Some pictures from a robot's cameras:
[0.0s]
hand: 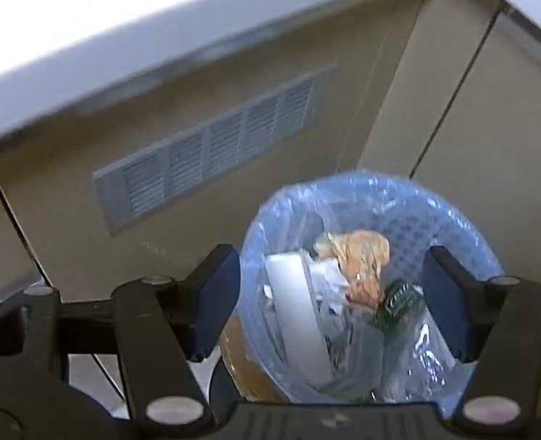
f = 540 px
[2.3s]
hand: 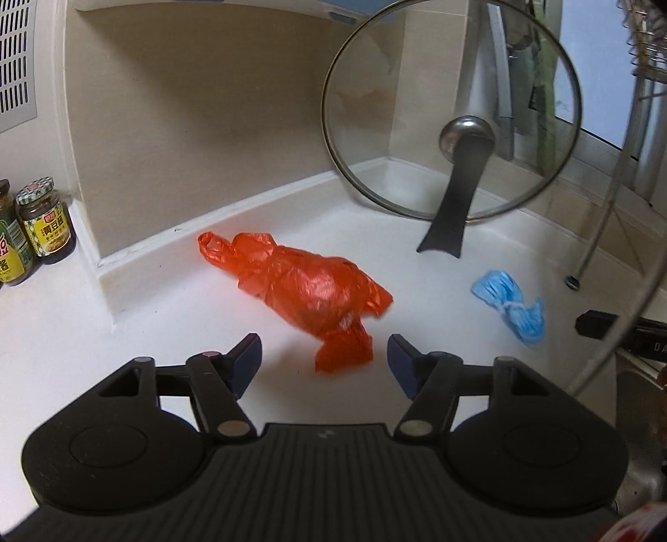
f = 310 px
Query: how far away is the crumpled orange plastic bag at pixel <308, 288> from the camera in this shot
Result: 0.232 m.
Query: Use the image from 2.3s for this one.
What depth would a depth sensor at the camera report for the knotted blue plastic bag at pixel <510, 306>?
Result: 0.270 m.
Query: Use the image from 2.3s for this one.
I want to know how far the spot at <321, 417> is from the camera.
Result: 0.194 m.
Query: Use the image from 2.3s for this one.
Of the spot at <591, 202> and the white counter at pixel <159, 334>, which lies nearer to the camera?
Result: The white counter at pixel <159, 334>.
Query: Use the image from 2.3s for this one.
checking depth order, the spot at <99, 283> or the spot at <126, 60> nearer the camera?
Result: The spot at <126, 60>.
